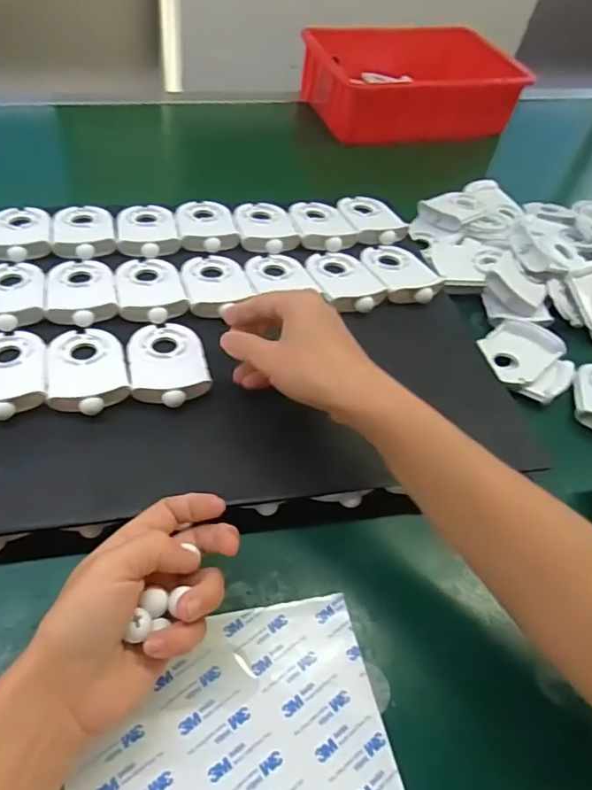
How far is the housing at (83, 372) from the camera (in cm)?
41.0
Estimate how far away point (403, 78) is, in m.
0.778
